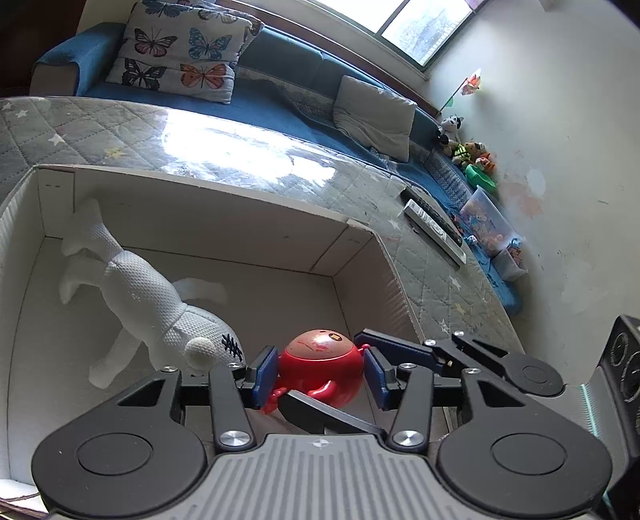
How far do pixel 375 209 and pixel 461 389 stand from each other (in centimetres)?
40.3

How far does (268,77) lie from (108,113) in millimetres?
1457

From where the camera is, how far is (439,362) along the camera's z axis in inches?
6.51

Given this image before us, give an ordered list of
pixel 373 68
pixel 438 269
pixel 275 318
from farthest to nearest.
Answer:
pixel 373 68 → pixel 438 269 → pixel 275 318

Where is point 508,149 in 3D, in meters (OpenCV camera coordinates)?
(1.369, -0.986, 1.734)

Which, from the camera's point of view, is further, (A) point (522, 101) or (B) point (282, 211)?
(A) point (522, 101)

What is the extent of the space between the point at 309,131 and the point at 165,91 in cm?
75.3

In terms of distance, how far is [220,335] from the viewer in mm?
152

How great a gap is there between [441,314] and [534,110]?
2215 mm

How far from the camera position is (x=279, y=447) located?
56mm

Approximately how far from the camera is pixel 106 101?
0.913 ft

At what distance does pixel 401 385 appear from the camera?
0.107 m

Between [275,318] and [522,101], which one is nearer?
[275,318]

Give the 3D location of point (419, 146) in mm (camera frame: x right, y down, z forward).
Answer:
(731, -1028, 2014)

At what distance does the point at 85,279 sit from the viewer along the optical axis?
0.141m

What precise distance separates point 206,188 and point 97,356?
131 mm

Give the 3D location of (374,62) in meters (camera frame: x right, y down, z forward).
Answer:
(0.451, -1.920, 2.058)

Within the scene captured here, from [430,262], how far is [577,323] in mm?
1719

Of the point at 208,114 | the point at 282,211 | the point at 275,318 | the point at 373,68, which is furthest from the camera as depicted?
the point at 373,68

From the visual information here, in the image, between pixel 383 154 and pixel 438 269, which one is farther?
pixel 383 154

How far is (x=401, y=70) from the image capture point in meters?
2.173

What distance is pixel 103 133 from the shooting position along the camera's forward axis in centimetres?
24.7

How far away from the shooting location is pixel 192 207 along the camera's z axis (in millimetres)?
189
